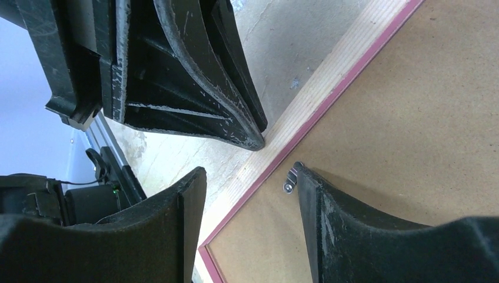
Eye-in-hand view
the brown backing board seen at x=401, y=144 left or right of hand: Right.
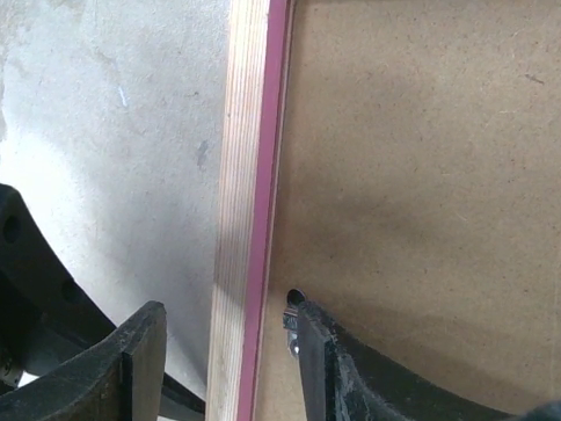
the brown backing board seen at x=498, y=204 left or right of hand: Right.
